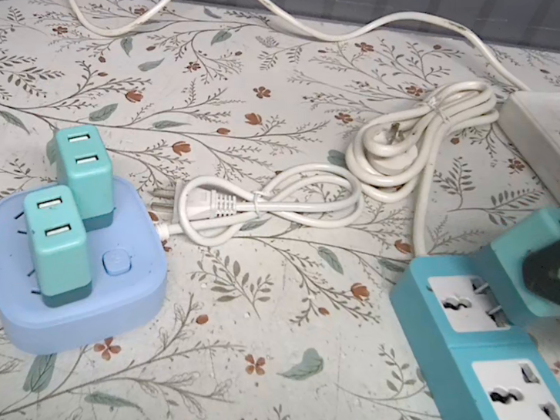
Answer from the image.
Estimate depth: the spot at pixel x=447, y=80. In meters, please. 0.552 meters
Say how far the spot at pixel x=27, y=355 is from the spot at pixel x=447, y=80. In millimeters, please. 454 millimeters
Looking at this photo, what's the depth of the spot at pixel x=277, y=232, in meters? 0.371 meters
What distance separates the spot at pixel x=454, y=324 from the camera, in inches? 12.3 inches
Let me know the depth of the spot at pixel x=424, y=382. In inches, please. 12.7 inches
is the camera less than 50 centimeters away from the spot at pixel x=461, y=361 yep
